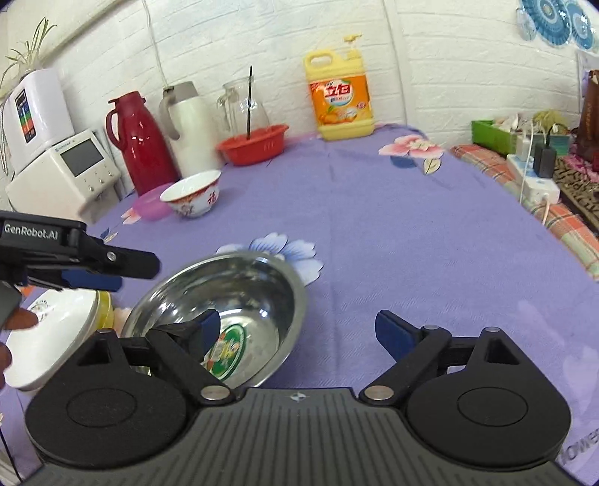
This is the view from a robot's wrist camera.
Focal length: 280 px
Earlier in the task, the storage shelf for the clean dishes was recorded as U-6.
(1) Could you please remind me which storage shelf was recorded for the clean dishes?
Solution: The storage shelf recorded for the clean dishes was U-6.
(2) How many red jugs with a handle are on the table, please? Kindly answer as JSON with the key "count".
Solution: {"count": 1}
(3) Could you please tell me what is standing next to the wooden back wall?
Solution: The back wall is actually white-painted brick, not wood, and jugs and a bottle stand near it.
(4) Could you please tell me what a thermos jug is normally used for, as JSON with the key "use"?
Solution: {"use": "keeping drinks hot or cold"}
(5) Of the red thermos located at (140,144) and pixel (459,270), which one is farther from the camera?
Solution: red thermos located at (140,144)
